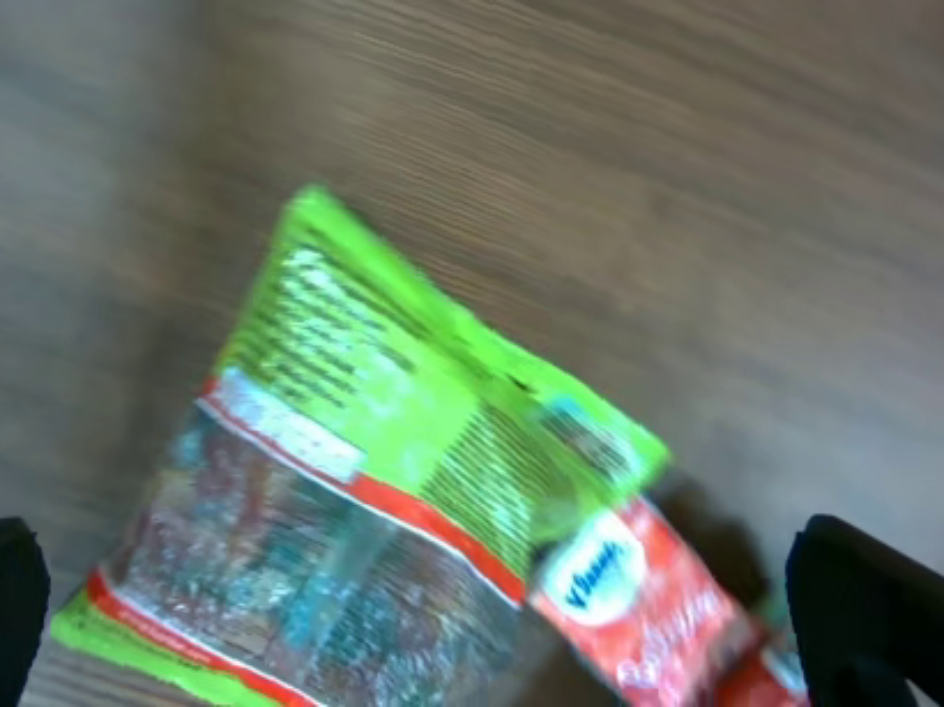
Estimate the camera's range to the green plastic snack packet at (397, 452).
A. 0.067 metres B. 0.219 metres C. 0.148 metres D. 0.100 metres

B

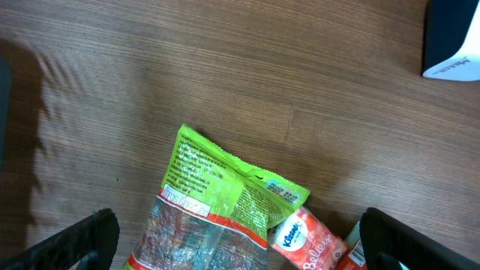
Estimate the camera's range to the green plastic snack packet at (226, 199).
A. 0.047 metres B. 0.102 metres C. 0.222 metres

C

